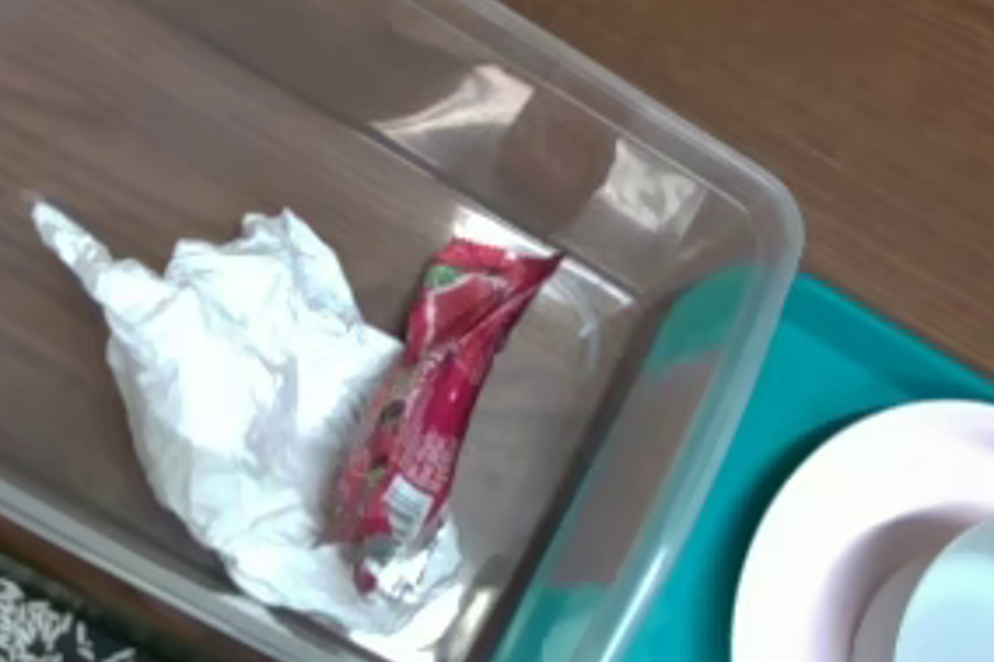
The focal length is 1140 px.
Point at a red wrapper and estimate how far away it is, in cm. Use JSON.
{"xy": [484, 281], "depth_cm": 39.2}
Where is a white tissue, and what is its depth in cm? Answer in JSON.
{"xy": [250, 359], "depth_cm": 34.6}
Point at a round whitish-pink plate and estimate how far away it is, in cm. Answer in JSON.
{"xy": [943, 464], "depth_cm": 42.0}
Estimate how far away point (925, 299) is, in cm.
44.9
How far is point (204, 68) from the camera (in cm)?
40.0
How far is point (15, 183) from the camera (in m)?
0.38
